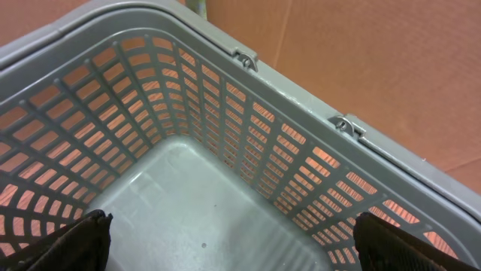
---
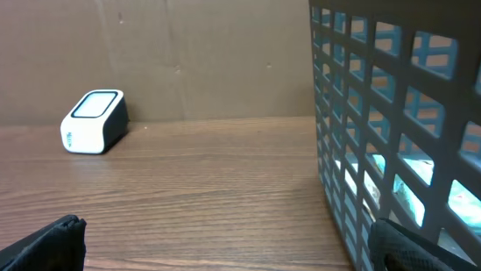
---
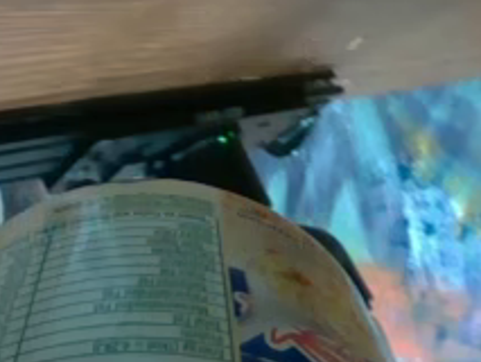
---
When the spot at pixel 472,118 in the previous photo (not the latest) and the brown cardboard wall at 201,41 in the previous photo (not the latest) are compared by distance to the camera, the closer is the spot at pixel 472,118 in the previous photo (not the latest).
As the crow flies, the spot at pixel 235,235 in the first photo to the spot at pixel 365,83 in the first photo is 33.2 cm.
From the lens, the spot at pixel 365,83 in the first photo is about 41.4 cm away.
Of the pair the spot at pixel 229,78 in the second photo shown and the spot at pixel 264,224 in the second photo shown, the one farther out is the spot at pixel 229,78 in the second photo shown.
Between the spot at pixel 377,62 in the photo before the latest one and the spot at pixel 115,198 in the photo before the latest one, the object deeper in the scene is the spot at pixel 115,198 in the photo before the latest one.
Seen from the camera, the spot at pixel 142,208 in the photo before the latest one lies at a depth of 38.7 cm.
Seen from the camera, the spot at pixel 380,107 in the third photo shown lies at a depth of 105.0 cm.
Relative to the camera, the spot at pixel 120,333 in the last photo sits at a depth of 7.3 cm.
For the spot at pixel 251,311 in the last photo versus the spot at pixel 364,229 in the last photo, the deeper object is the spot at pixel 364,229 in the last photo.
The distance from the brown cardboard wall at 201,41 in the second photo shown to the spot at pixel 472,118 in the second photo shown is 54.3 cm.
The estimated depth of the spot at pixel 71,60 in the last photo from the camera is 35.1 cm.
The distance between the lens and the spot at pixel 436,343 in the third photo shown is 104.7 cm.
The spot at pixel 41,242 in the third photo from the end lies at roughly 6.8 cm from the camera.
